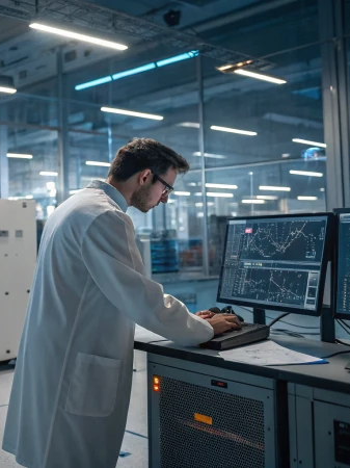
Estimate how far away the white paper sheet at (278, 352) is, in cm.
176.5
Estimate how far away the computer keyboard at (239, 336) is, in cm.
192.7
